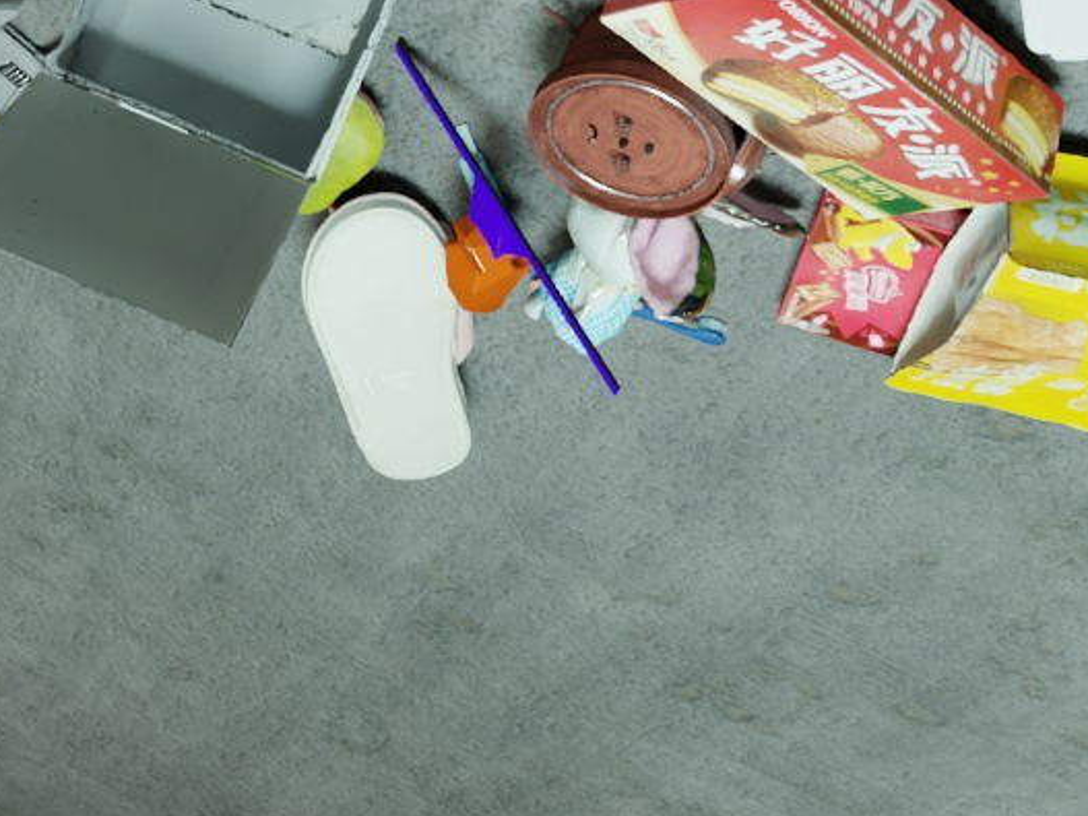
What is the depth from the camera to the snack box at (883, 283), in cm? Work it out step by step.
Edge pixels: (933, 212), (879, 354)
Real span parallel to the image plane ≈ 9.2 cm
Span in pixels = √((933 − 879)² + (354 − 212)²) = 152 px
Focal length ≈ 1890 px
Distance from the camera = focal length × real span ÷ span in pixels = 1890 × 9.2 ÷ 152 = 114.4 cm
